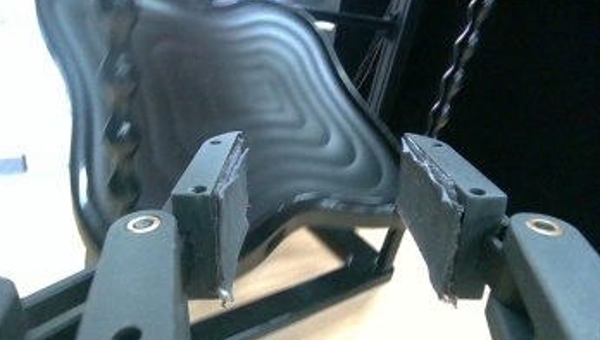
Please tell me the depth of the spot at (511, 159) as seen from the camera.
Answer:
Around 1202 millimeters
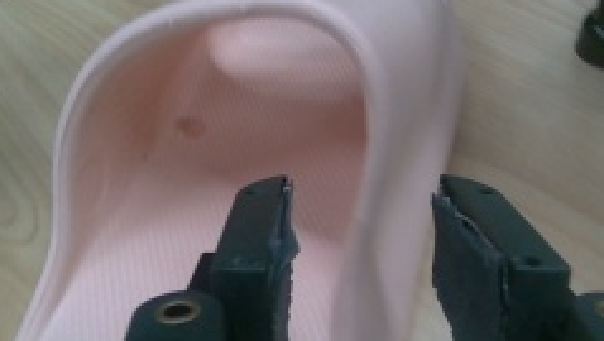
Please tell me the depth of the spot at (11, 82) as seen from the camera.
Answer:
Around 256 millimeters
